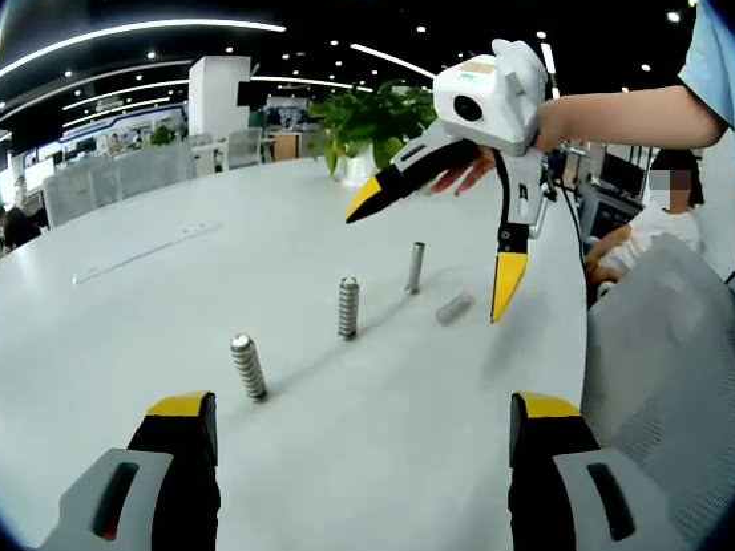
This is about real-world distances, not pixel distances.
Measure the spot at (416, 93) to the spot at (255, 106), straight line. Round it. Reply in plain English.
Taking depth into account, the spot at (416, 93) and the spot at (255, 106) are 356 centimetres apart.

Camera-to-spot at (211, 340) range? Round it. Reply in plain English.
Relative to the camera, the spot at (211, 340) sits at a depth of 23 centimetres.

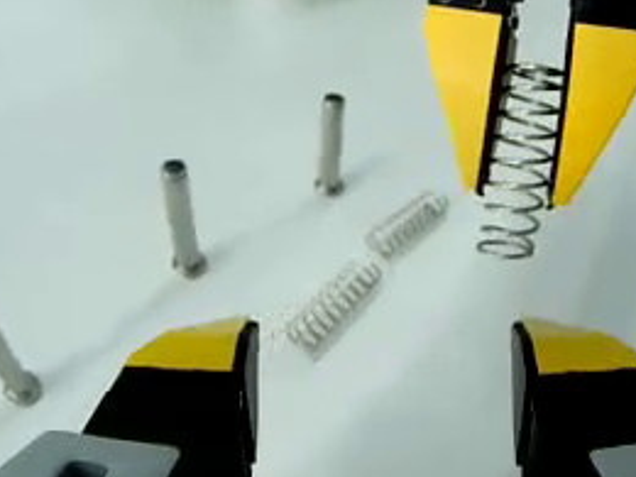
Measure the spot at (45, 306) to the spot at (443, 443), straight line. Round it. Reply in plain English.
Taking depth into account, the spot at (45, 306) and the spot at (443, 443) are 18 centimetres apart.

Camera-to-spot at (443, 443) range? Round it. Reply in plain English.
Relative to the camera, the spot at (443, 443) sits at a depth of 18 centimetres.

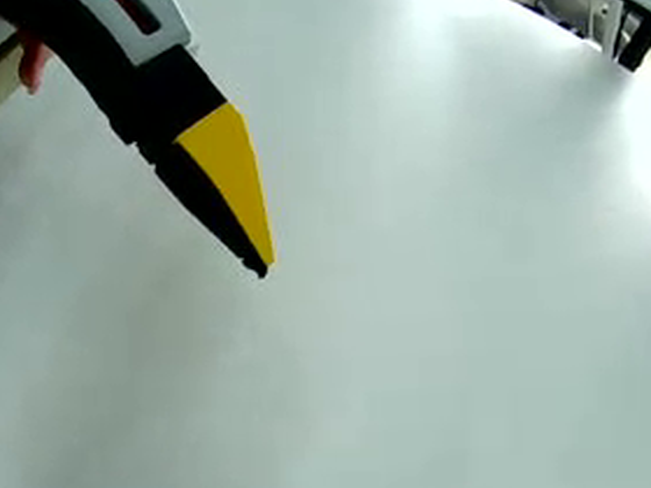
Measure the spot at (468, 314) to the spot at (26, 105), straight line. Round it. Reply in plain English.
Taking depth into account, the spot at (468, 314) and the spot at (26, 105) are 26 centimetres apart.

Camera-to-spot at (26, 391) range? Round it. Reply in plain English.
Relative to the camera, the spot at (26, 391) sits at a depth of 15 centimetres.

